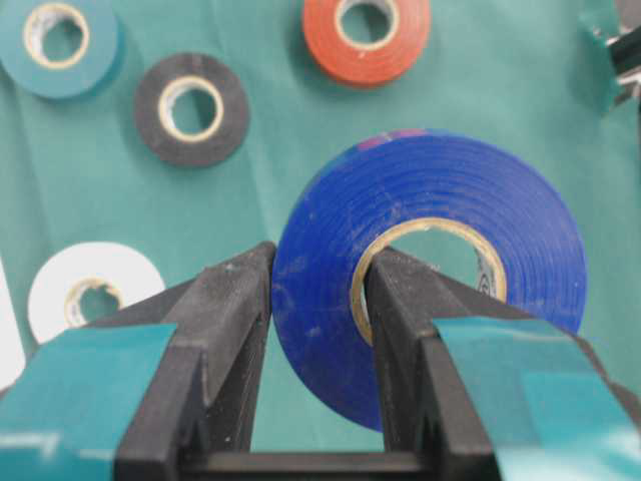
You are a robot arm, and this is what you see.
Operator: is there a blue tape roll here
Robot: yes
